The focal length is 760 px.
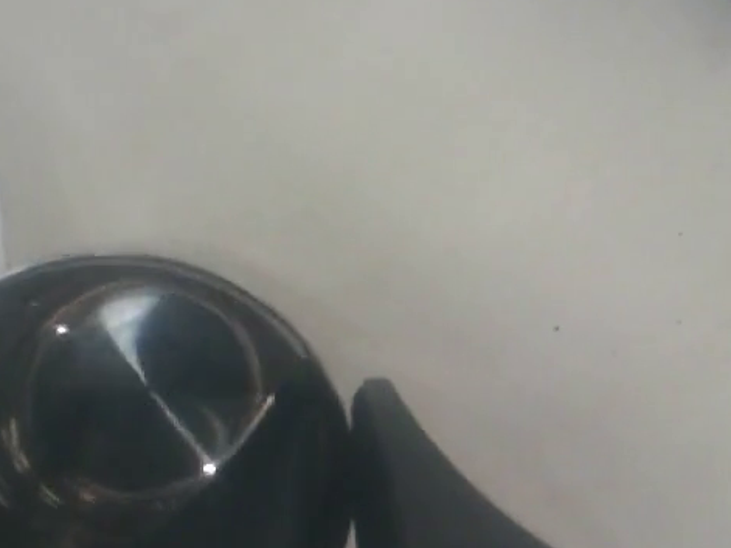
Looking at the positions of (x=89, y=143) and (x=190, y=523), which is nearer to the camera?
(x=190, y=523)

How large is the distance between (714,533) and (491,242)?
8.4 cm

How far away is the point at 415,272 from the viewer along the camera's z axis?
7.46 inches

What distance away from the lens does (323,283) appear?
189mm

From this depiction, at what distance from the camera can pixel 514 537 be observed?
0.244ft

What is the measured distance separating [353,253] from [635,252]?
0.07 meters

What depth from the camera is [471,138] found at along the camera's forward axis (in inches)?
7.64

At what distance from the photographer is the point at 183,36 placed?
0.642 feet

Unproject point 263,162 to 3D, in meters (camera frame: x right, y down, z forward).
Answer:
(-0.026, -0.028, 0.192)

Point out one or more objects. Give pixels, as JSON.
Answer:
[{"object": "shiny steel cup", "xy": [112, 438]}]

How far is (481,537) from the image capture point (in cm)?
7.4

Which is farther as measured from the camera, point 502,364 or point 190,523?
point 502,364

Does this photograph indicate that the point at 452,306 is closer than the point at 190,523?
No

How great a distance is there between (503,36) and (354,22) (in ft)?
0.13

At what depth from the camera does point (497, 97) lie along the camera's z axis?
19.6cm

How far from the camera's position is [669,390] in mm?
187

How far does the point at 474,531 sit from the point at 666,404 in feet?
0.42

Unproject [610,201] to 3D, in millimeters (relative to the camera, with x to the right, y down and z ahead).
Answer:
(61, -18, 193)
